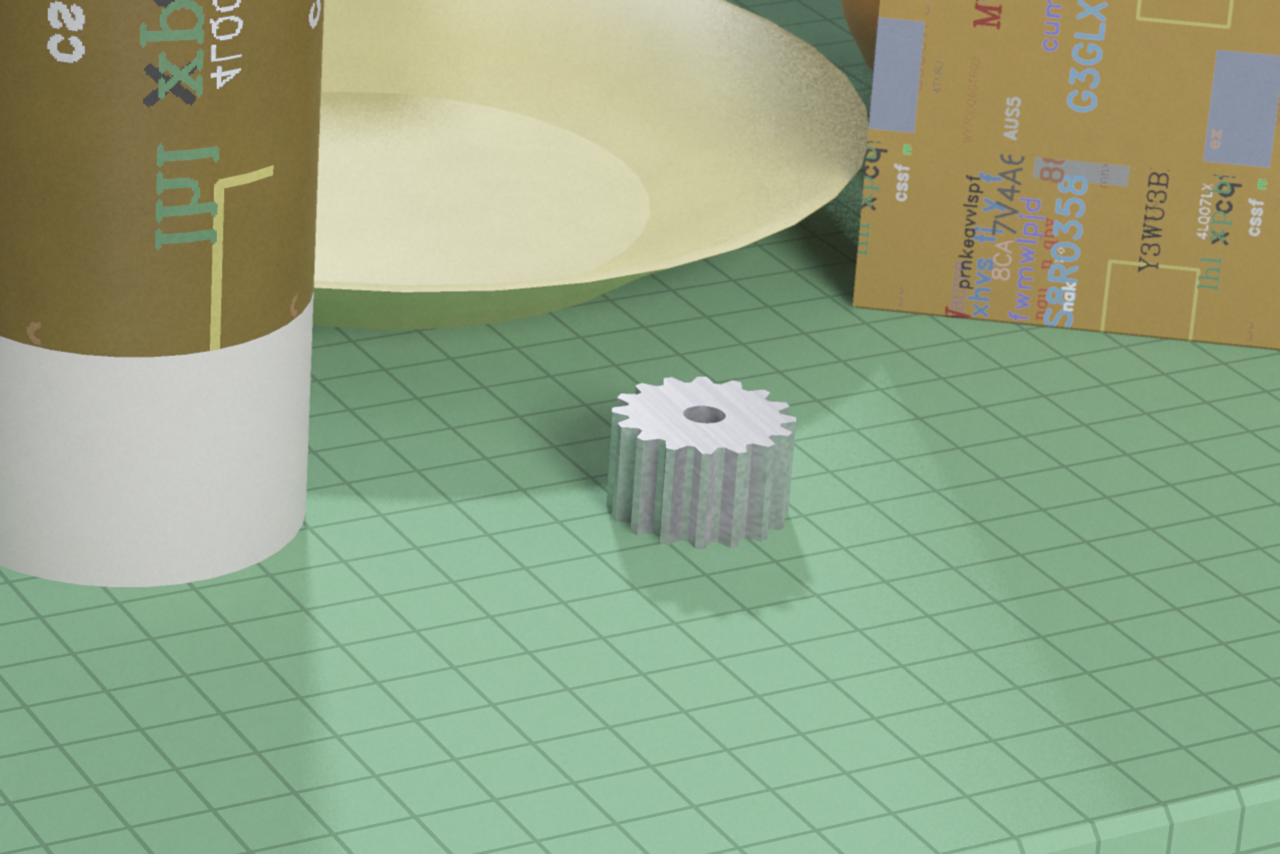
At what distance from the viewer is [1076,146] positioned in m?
0.836

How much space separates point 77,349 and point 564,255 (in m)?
0.161

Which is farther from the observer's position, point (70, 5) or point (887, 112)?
point (887, 112)

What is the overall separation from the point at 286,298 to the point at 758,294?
0.492ft

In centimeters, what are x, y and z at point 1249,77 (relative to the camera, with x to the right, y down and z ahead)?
(10.9, -6.3, 82.7)

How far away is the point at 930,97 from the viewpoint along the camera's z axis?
835mm

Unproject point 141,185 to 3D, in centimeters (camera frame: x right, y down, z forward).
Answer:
(-7.6, -3.7, 70.5)

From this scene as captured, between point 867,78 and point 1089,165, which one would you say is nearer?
point 1089,165

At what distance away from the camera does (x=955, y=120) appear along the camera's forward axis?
83.6 centimetres

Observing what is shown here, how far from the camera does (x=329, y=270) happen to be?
84.5cm

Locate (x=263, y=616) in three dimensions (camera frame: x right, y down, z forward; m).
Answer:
(-0.059, 0.030, 0.727)

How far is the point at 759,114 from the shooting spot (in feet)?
2.948

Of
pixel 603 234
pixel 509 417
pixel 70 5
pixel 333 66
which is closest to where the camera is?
pixel 70 5

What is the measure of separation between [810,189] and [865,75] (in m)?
0.124

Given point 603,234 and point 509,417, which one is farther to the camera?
point 603,234

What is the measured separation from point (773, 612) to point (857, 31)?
0.219 meters

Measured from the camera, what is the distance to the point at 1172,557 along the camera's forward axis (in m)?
0.767

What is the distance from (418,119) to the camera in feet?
3.009

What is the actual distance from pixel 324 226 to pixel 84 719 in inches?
7.50

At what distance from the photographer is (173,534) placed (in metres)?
0.732

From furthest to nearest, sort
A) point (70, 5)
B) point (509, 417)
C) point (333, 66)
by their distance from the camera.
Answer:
point (333, 66), point (509, 417), point (70, 5)

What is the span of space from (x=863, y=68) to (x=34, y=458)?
29.5 centimetres

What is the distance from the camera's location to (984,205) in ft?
2.764
